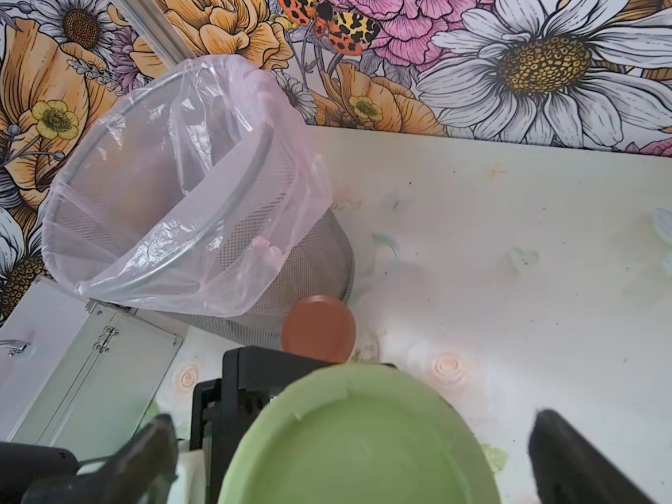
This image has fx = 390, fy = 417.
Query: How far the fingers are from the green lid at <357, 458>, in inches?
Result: 1.0
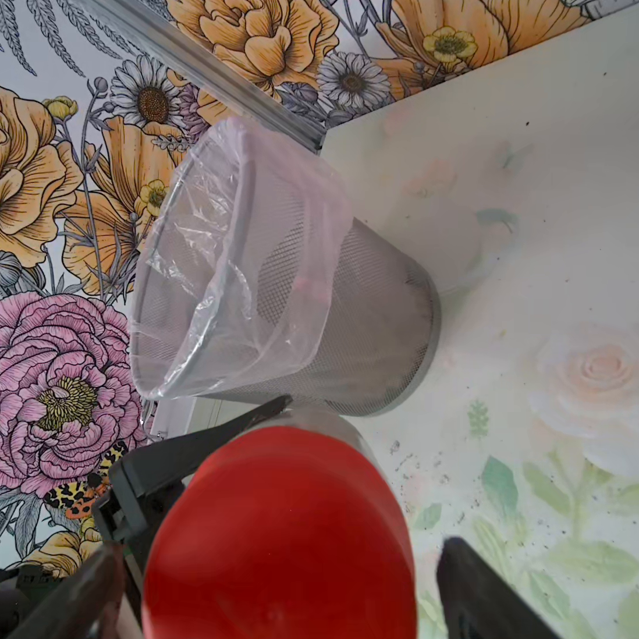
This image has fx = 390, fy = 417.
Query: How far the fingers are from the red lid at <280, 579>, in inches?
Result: 0.6
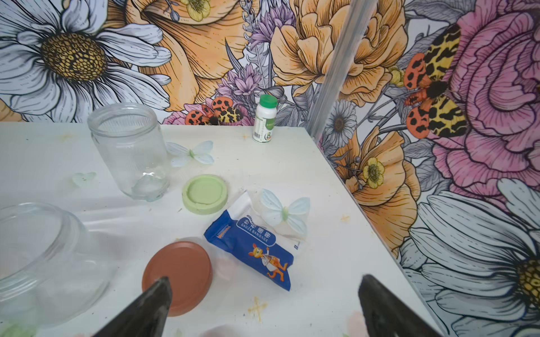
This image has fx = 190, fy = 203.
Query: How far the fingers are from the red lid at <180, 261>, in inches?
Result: 7.9
